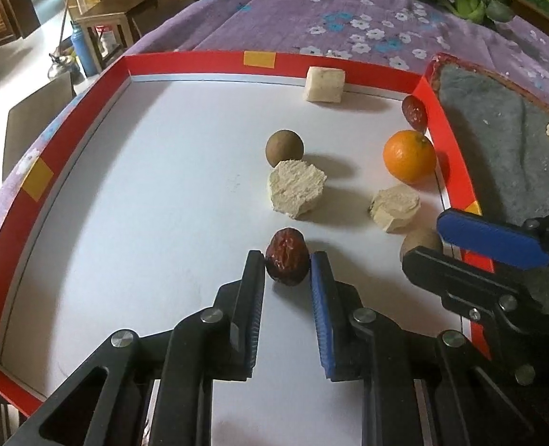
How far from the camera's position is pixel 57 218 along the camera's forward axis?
15.0cm

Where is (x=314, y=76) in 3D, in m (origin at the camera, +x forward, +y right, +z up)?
(0.184, 0.027, 0.101)

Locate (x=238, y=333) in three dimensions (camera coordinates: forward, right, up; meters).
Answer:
(0.077, -0.010, -0.031)

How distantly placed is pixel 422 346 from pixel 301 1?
0.398 meters

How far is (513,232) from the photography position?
0.093 metres

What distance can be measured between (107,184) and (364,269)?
157 mm

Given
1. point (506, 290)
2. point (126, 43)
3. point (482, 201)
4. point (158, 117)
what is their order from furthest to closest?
1. point (126, 43)
2. point (158, 117)
3. point (482, 201)
4. point (506, 290)

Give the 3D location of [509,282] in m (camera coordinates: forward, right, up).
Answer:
(0.077, 0.081, -0.023)

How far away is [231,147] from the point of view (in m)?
0.177

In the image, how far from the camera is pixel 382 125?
19.2 centimetres

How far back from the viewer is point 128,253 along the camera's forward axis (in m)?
0.142

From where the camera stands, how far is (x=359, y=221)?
15.2 centimetres

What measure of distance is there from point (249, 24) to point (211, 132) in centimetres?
18.0

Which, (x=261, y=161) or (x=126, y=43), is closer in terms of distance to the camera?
(x=261, y=161)

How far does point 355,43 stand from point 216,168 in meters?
0.214

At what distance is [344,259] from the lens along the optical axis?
0.464 ft

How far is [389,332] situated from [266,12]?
1.164 ft

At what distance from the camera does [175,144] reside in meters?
0.179

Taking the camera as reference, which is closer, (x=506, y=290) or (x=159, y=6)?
(x=506, y=290)

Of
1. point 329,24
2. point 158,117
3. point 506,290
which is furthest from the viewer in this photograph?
point 329,24

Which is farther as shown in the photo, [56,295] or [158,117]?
[158,117]

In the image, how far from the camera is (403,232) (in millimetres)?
148

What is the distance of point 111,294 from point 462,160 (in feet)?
0.672
